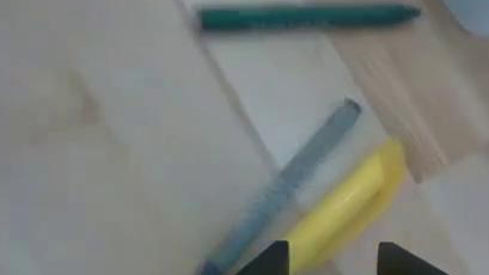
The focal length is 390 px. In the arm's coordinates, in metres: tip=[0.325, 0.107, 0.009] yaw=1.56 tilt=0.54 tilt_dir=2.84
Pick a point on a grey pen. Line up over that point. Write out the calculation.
Grey pen: pixel (279, 200)
Where the gripper would land: (319, 255)
Error right in the picture: about -0.013 m
Error up in the picture: about 0.019 m
Picture right, in the arm's axes = (cos(yaw), sin(yaw)) = (cos(1.56), sin(1.56)) = (0.011, 1.000)
Picture up, in the arm's axes = (-sin(yaw), cos(yaw)) = (-1.000, 0.011)
Move = error right * picture right + error up * picture up = -0.013 * (0.011, 1.000) + 0.019 * (-1.000, 0.011) = (-0.019, -0.013) m
Target = tip + move = (0.325, 0.107) + (-0.019, -0.013) = (0.306, 0.094) m
Distance to move = sqrt((-0.019)^2 + (-0.013)^2) = 0.023 m
Lined up before moving (within 0.02 m)? 0.023 >= 0.02, so no
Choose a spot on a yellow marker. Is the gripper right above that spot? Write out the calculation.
Yellow marker: pixel (344, 206)
Where the gripper would land: (319, 255)
Error right in the picture: about 0.008 m
Error up in the picture: about 0.016 m
Picture right, in the arm's axes = (cos(yaw), sin(yaw)) = (cos(1.56), sin(1.56)) = (0.011, 1.000)
Picture up, in the arm's axes = (-sin(yaw), cos(yaw)) = (-1.000, 0.011)
Move = error right * picture right + error up * picture up = 0.008 * (0.011, 1.000) + 0.016 * (-1.000, 0.011) = (-0.016, 0.008) m
Target = tip + move = (0.325, 0.107) + (-0.016, 0.008) = (0.309, 0.115) m
Distance to move = sqrt((-0.016)^2 + 0.008^2) = 0.018 m
Lined up (within 0.02 m)? 0.018 < 0.02, so yes
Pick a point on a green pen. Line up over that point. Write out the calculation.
Green pen: pixel (310, 17)
Where the gripper would land: (319, 255)
Error right in the picture: about -0.002 m
Error up in the picture: about 0.089 m
Picture right, in the arm's axes = (cos(yaw), sin(yaw)) = (cos(1.56), sin(1.56)) = (0.011, 1.000)
Picture up, in the arm's axes = (-sin(yaw), cos(yaw)) = (-1.000, 0.011)
Move = error right * picture right + error up * picture up = -0.002 * (0.011, 1.000) + 0.089 * (-1.000, 0.011) = (-0.089, -0.001) m
Target = tip + move = (0.325, 0.107) + (-0.089, -0.001) = (0.236, 0.106) m
Distance to move = sqrt((-0.089)^2 + (-0.001)^2) = 0.089 m
Lined up before moving (within 0.02 m)? 0.089 >= 0.02, so no
